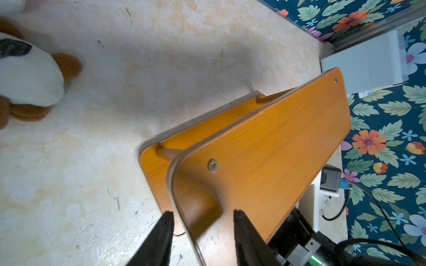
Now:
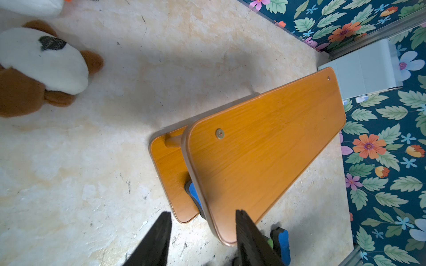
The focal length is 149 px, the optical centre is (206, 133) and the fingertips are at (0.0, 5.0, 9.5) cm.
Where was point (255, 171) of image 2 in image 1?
[254, 201]
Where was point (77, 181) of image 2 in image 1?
[59, 202]
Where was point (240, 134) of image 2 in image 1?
[237, 161]
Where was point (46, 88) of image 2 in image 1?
[11, 102]
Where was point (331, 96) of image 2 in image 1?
[337, 101]
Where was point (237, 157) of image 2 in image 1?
[234, 189]
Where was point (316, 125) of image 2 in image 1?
[321, 135]
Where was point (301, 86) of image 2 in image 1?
[306, 93]
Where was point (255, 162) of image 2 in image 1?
[254, 191]
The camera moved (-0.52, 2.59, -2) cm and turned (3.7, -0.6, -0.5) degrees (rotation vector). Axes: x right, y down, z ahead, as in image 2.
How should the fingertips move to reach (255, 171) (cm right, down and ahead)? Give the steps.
Match in image 1: (254, 201)
Lens distortion: small
Without the rotation = (254, 201) rotated by (-3.7, 0.6, 0.5) degrees = (257, 214)
Parallax in y = 214 - 171 = 43 px
Pixels from centre = 214 - 133 = 81 px
Depth = (focal length * move down - pixels from centre * move ahead) / parallax = (149 * 2.59 - 81 * (-2)) / 43 = (385.91 - (-162)) / 43 = 547.91 / 43 = 12.7 cm
Right of the camera: about 4.3 cm
Down from the camera: about 3.0 cm
Offset = (right, down, depth) - fingertips = (4.3, 3.0, 12.7) - (0.0, 5.0, 9.5) = (4.3, -2.0, 3.2) cm
Between the fingers? no
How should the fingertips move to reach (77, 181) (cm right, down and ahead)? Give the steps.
Match in image 1: (59, 202)
Lens distortion: small
Without the rotation = (59, 202) rotated by (-3.7, 0.6, 0.5) degrees = (57, 212)
Parallax in y = 212 - 181 = 31 px
Pixels from centre = 212 - 133 = 79 px
Depth = (focal length * move down - pixels from centre * move ahead) / parallax = (149 * 2.59 - 79 * (-2)) / 31 = (385.91 - (-158)) / 31 = 543.91 / 31 = 17.5 cm
Right of the camera: about -15.1 cm
Down from the camera: about 5.3 cm
Offset = (right, down, depth) - fingertips = (-15.1, 5.3, 17.5) - (0.0, 5.0, 9.5) = (-15.1, 0.3, 8.0) cm
Between the fingers? no
